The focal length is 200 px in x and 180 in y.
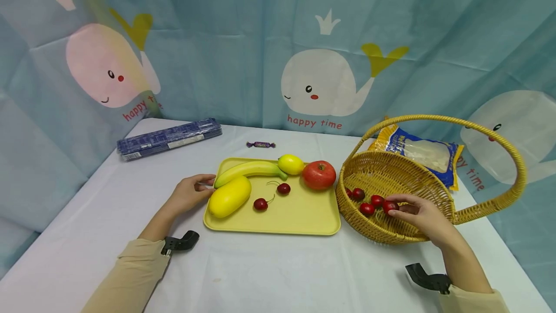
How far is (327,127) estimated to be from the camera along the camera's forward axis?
68.2cm

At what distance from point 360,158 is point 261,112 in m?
0.339

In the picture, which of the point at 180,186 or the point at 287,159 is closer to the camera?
the point at 180,186

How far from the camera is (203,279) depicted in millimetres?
368

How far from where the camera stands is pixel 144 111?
2.157 feet

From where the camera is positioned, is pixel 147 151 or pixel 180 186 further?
pixel 147 151

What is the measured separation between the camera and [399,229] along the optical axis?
470 millimetres

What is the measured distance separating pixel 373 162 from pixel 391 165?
53 mm

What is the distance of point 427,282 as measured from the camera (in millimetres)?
351

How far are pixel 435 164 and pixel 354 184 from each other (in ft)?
0.799

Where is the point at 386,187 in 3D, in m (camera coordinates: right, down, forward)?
(0.280, 0.092, 0.547)

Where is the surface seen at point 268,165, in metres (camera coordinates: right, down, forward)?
(-0.040, 0.026, 0.519)

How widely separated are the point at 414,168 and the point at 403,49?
1.080 ft

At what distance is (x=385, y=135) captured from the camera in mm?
624

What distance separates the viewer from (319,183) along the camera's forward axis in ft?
1.601

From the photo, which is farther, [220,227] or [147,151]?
[147,151]

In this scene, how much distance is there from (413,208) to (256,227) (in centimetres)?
33.8

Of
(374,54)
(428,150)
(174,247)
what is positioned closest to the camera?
(174,247)

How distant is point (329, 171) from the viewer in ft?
1.601

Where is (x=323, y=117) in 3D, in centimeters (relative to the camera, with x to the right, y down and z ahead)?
(12.7, -14.0, 64.8)

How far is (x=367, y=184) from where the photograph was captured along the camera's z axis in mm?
542

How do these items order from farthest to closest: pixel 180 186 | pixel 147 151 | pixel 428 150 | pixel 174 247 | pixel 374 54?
pixel 428 150 > pixel 147 151 > pixel 374 54 > pixel 180 186 > pixel 174 247

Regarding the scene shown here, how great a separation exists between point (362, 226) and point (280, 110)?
43.3 cm
